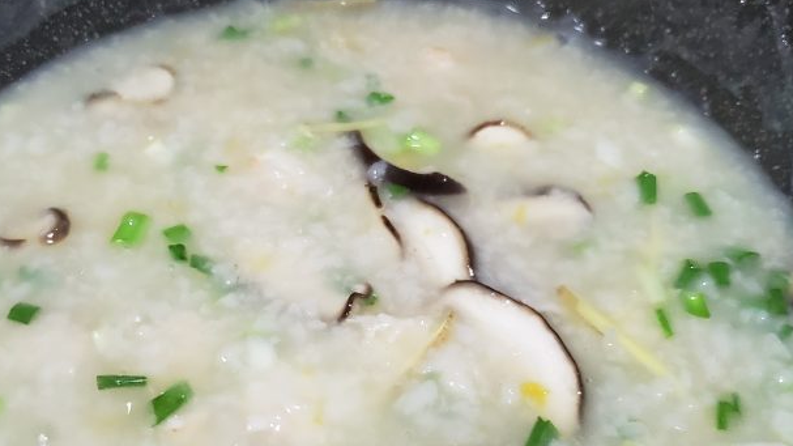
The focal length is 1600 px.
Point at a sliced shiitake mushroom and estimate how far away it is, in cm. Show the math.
Position in the image: (521, 347)
Opposite edges: (460, 283), (579, 421)
Size in the image = sqrt((579 - 460)^2 + (421 - 283)^2) = 182 px
True size: about 4.6 cm
Depth = focal length * true size / size in the image = 1600 * 4.6 / 182 = 40.4 cm
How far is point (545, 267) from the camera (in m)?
0.431
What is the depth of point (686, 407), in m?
0.401
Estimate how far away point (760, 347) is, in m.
0.418
